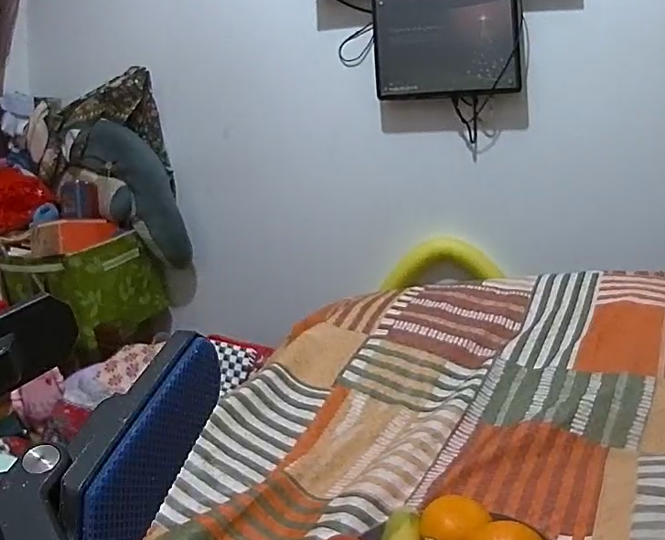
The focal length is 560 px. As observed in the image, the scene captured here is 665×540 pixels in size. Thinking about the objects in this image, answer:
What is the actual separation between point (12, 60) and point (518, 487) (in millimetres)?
2290

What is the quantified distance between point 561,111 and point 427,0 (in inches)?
18.33

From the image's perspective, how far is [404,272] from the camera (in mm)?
1627

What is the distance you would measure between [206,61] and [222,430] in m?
1.366

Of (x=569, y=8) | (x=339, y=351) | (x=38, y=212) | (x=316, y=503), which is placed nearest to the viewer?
(x=316, y=503)

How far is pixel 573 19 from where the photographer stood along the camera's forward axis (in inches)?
50.14

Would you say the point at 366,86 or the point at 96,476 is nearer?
the point at 96,476

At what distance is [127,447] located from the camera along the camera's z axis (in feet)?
0.316

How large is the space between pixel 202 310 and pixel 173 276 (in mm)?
158

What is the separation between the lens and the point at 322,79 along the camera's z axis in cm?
157.5

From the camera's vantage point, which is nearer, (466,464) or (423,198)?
(466,464)

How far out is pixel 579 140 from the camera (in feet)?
4.492

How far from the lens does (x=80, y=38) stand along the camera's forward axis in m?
1.853

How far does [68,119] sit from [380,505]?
1.687m

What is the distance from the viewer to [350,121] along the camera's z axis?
5.196 feet

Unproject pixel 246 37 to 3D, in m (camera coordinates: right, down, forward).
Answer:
(-0.285, -0.696, 1.619)

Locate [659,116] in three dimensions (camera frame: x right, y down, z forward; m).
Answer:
(0.855, -0.392, 1.268)

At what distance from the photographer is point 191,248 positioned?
1.830 m

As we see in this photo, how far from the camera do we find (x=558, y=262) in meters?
1.493

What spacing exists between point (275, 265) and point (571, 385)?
1264 millimetres

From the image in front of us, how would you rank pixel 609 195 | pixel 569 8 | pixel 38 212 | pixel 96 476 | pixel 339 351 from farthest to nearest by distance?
pixel 38 212, pixel 609 195, pixel 569 8, pixel 339 351, pixel 96 476

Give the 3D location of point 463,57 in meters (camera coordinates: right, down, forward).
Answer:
(0.325, -0.543, 1.342)

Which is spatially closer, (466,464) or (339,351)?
(466,464)
